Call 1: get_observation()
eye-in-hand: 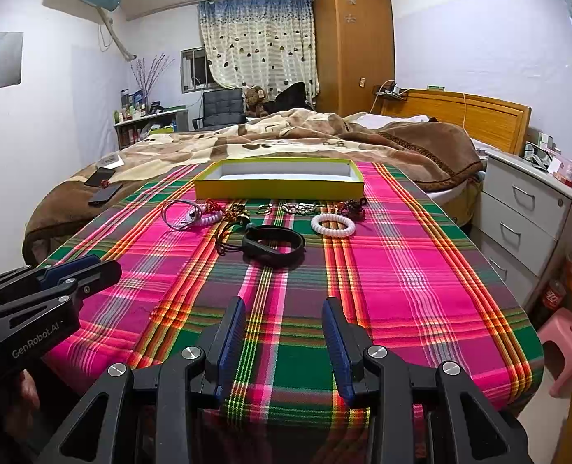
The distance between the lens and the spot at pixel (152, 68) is 2166 mm.
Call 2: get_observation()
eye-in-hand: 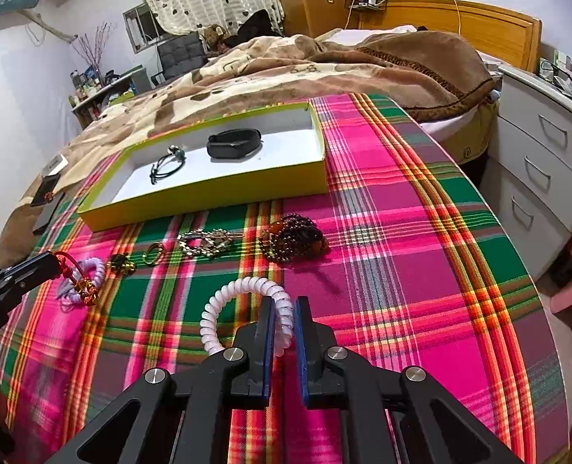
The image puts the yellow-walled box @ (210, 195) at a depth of 210 mm.
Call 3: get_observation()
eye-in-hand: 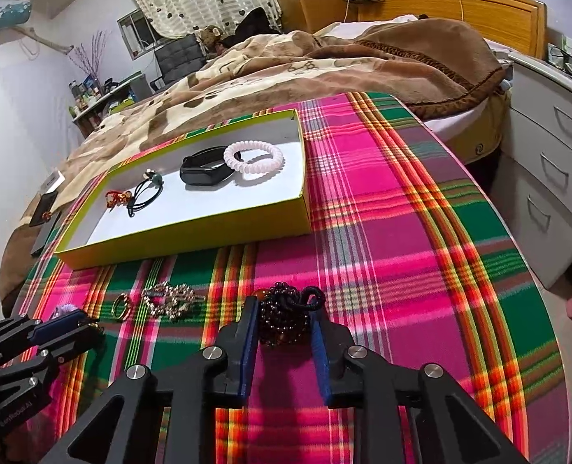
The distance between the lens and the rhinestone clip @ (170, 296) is 159 mm.
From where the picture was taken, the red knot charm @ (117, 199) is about 280 mm away.
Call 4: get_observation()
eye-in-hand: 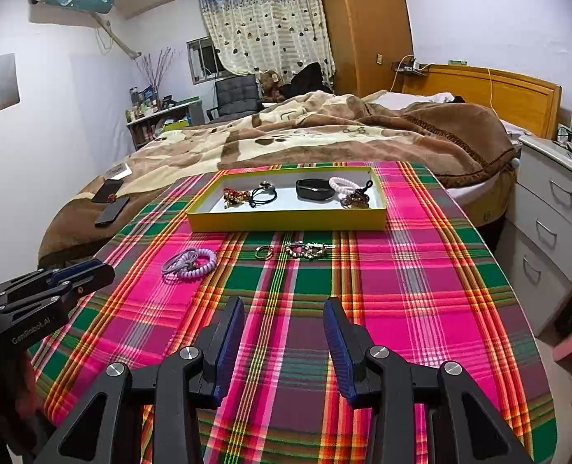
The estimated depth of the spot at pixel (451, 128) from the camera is 747 mm.
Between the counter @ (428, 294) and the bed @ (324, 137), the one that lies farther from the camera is the bed.
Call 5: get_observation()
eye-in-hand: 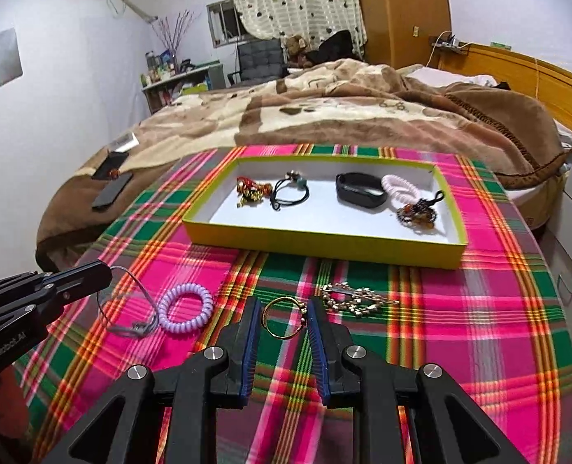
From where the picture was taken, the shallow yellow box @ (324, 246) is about 220 mm away.
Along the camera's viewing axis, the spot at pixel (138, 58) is 1743 mm out.
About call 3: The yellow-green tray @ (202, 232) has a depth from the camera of 167 mm.
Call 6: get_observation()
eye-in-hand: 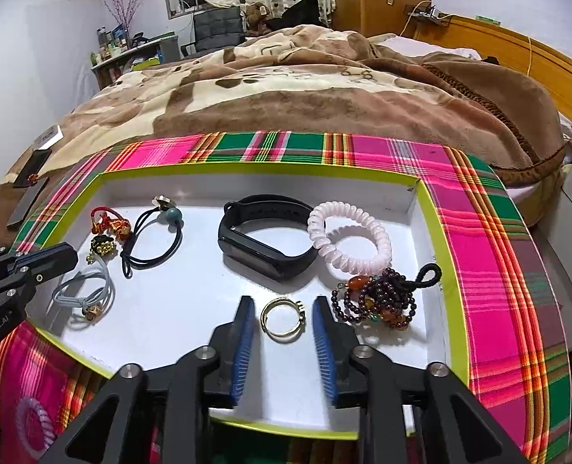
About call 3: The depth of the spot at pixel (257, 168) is 221 mm.
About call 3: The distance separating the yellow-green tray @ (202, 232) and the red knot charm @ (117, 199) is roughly 205 mm.
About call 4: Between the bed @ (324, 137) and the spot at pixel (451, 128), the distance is 508 mm.
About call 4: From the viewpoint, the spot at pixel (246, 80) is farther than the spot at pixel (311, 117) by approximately 1120 mm.
